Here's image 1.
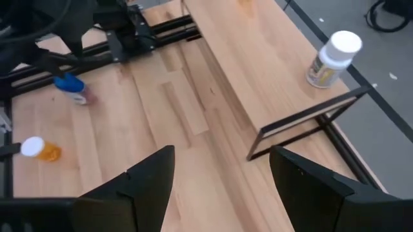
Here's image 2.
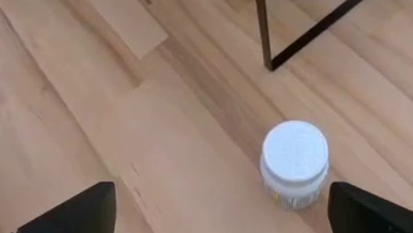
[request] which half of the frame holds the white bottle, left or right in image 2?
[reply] right
